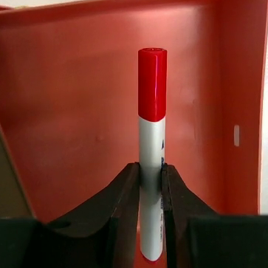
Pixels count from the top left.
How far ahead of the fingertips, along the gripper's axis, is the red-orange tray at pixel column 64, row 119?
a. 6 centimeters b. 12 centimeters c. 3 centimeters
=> a. 6 centimeters
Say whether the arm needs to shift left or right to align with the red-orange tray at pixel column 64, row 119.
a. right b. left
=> b. left
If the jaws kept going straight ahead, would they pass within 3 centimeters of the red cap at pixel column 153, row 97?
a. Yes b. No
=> b. No
